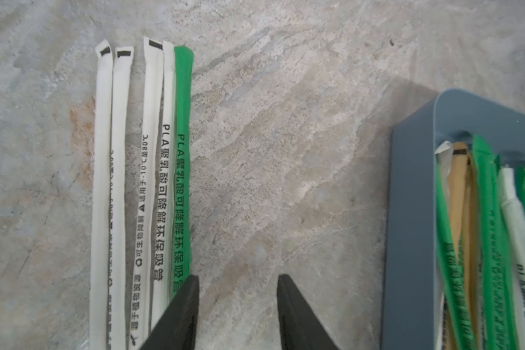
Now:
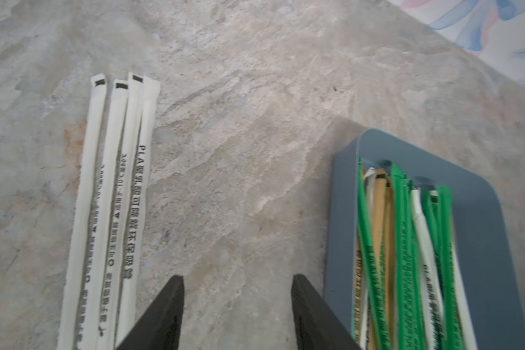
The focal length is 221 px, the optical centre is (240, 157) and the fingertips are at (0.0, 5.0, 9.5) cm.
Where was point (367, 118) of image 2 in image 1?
[434, 78]
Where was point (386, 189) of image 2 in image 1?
[466, 168]
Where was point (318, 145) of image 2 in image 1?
[372, 115]
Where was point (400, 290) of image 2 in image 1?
[488, 298]
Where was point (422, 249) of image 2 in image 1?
[516, 244]
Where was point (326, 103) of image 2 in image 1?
[381, 61]
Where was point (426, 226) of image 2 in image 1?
[523, 215]
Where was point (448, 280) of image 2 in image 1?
out of view
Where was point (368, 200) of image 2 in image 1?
[443, 183]
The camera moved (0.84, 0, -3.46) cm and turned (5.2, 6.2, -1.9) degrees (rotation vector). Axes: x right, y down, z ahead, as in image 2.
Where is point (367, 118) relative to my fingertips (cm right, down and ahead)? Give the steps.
Match in image 1: (434, 78)
Lens distortion: small
With the camera's turn undone = (434, 78) rotated by (-5.2, -6.2, 1.9) degrees = (393, 111)
Disparity in x = 393 − 367 = 26 px
Pixels from centre = 393 − 240 = 153 px
Depth = (focal length × move right − pixels from centre × move ahead) ÷ disparity = (221 × 0.84 − 153 × (-3.46)) ÷ 26 = (185.64 − (-529.38)) ÷ 26 = 715.02 ÷ 26 = 27.5 cm
Right of the camera ≈ 15.8 cm
Down from the camera ≈ -4.5 cm
From the fingertips = (right, down, depth) − fingertips = (15.8, -4.5, 27.5) − (0.0, 5.0, 9.5) = (15.8, -9.5, 18.0) cm
Between the fingers? no
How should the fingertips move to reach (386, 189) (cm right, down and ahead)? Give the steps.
Match in image 1: (466, 168)
Lens distortion: small
With the camera's turn undone = (466, 168) rotated by (-5.2, -6.2, 1.9) degrees = (423, 193)
Disparity in x = 423 − 386 = 37 px
Pixels from centre = 423 − 240 = 183 px
Depth = (focal length × move right − pixels from centre × move ahead) ÷ disparity = (221 × 0.84 − 183 × (-3.46)) ÷ 37 = (185.64 − (-633.18)) ÷ 37 = 818.82 ÷ 37 = 22.1 cm
Right of the camera ≈ 14.6 cm
Down from the camera ≈ 3.0 cm
From the fingertips = (right, down, depth) − fingertips = (14.6, 3.0, 22.1) − (0.0, 5.0, 9.5) = (14.6, -2.0, 12.6) cm
Between the fingers? no
